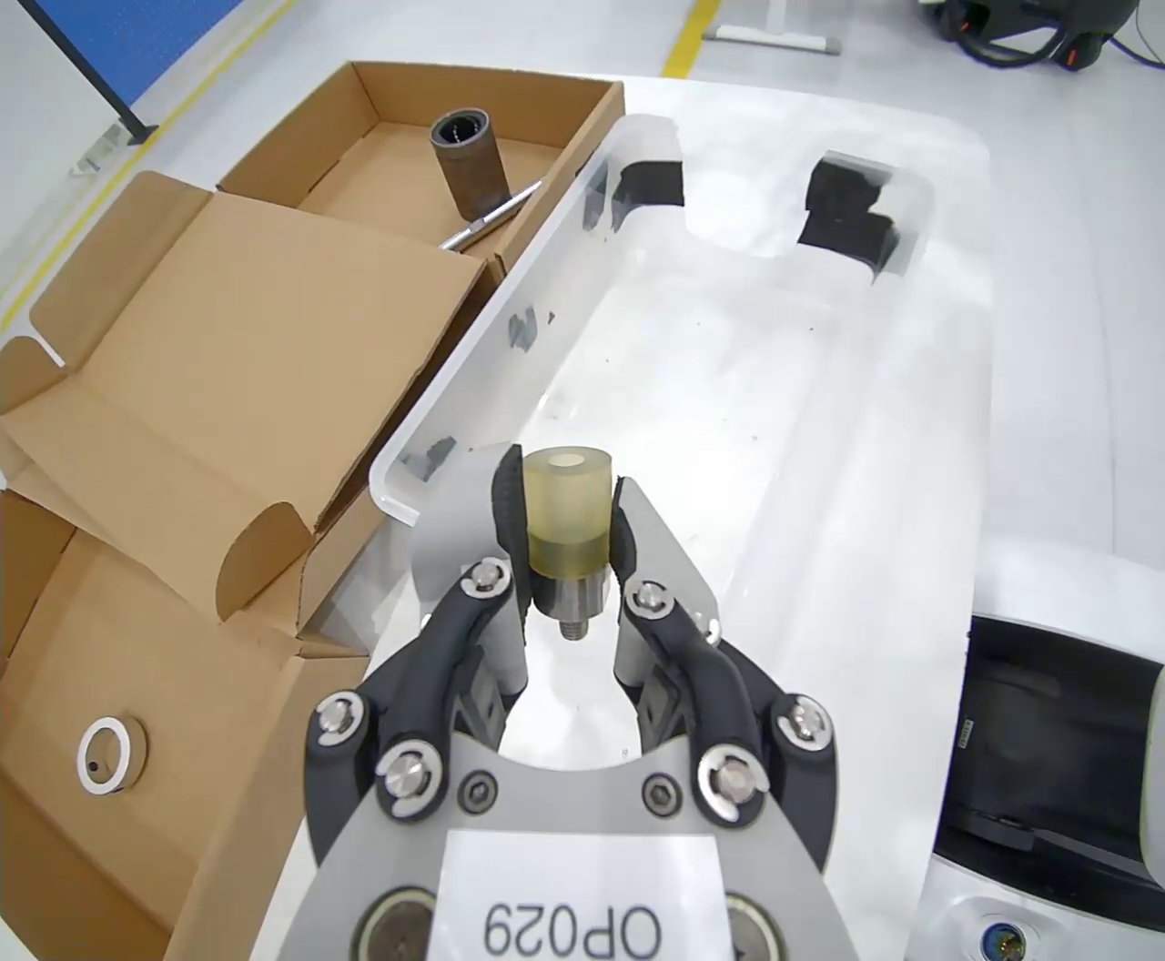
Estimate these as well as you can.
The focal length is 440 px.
### How wide must the gripper open to fit around the dark sleeve? Tell me briefly.
Maybe 5.1 cm.

### the depth at the dark sleeve? Tell me briefly.
Around 35.0 cm.

### How long would a straight line from the dark sleeve located at column 469, row 159 to the metal rod located at column 493, row 216 be? Tell me briefly.
roughly 4.7 cm

